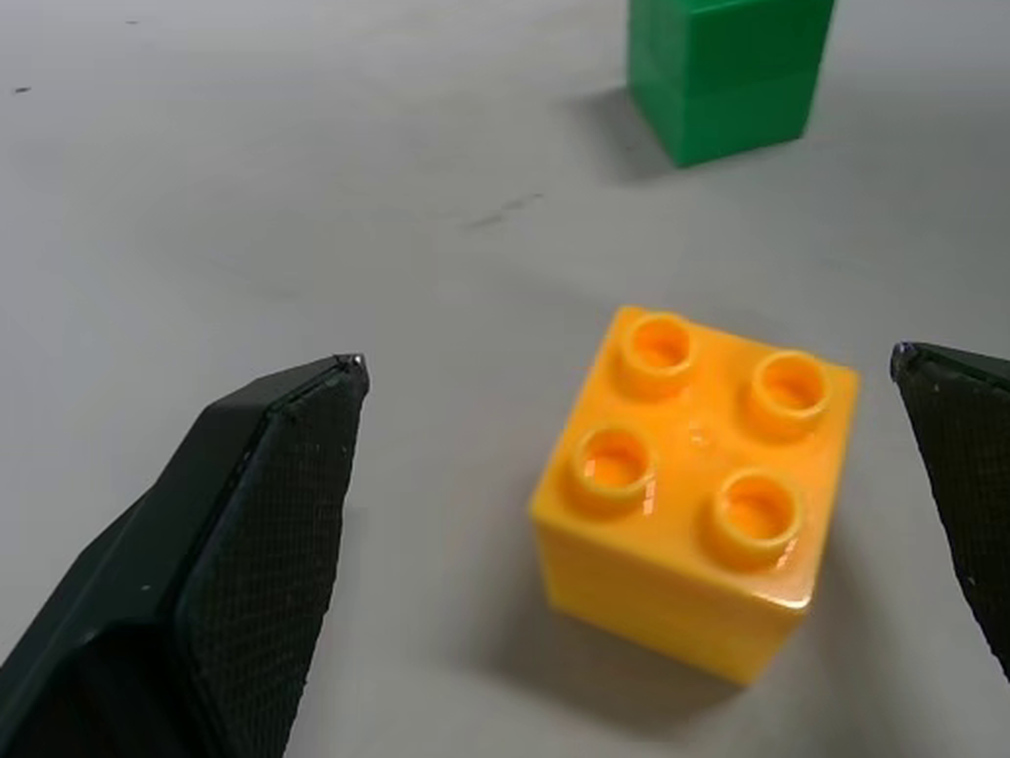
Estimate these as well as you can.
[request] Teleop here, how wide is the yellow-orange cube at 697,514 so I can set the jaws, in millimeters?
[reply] ~32 mm
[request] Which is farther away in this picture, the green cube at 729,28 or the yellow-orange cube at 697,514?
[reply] The green cube
